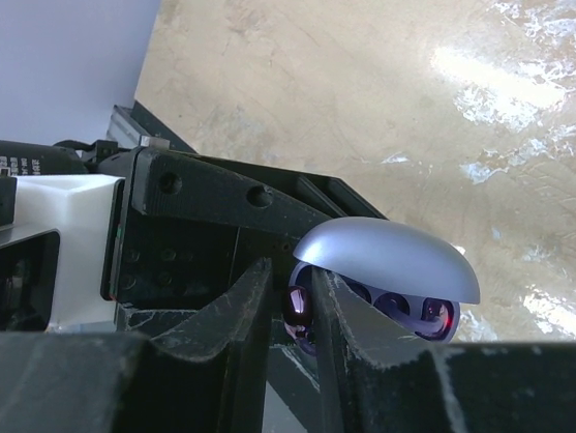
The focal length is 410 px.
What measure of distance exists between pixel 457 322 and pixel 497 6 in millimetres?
261

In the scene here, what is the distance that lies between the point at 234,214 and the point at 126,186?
4.0 cm

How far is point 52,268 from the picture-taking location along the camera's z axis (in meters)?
0.15

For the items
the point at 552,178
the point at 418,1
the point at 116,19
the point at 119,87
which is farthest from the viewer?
the point at 119,87

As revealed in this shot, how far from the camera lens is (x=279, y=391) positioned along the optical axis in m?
0.42

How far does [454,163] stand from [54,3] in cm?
57.8

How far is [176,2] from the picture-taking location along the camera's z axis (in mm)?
588

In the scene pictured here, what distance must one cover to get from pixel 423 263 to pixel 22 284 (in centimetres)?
12.7

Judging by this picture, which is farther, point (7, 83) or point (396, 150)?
point (7, 83)

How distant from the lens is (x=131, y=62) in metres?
0.67

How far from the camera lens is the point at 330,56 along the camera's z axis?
396mm

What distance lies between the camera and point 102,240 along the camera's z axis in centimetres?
15.7

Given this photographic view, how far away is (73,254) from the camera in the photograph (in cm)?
15.1

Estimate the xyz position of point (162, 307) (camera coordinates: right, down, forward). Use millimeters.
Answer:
(-49, 36, 161)

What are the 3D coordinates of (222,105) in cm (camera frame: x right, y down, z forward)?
(-8.1, -13.9, 50.9)

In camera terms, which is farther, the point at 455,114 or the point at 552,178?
the point at 455,114

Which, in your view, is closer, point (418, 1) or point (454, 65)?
point (454, 65)

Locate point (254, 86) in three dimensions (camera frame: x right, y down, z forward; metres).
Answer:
(-0.038, -0.150, 0.470)

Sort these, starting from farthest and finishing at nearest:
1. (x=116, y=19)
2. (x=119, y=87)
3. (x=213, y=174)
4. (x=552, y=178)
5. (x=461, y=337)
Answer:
(x=119, y=87), (x=116, y=19), (x=461, y=337), (x=552, y=178), (x=213, y=174)

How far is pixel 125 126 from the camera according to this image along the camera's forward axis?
2.227ft

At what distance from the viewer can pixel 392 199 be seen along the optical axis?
13.73 inches

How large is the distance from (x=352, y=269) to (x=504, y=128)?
22.9cm

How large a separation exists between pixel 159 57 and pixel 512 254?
0.55m
